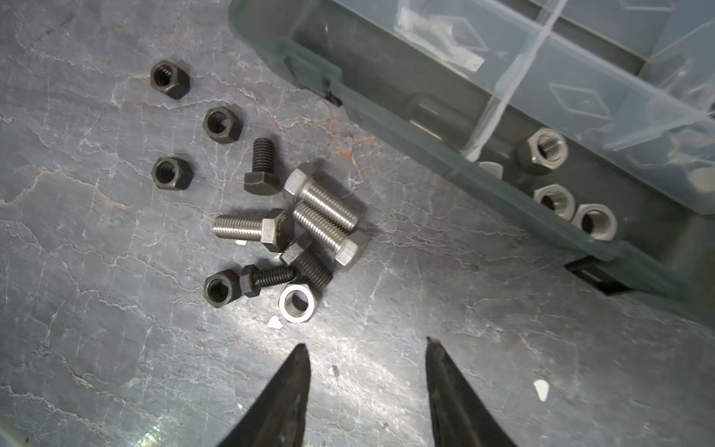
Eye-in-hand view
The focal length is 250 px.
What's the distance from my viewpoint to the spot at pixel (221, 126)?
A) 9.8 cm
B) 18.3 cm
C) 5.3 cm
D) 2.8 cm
B

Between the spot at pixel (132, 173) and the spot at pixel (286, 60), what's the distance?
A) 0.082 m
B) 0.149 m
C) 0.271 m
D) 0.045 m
B

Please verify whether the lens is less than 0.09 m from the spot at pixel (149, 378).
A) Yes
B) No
B

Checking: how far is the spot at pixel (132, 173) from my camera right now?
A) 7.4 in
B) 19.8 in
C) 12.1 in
A

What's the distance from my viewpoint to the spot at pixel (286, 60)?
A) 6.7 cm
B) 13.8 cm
B

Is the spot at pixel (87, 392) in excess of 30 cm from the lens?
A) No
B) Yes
A

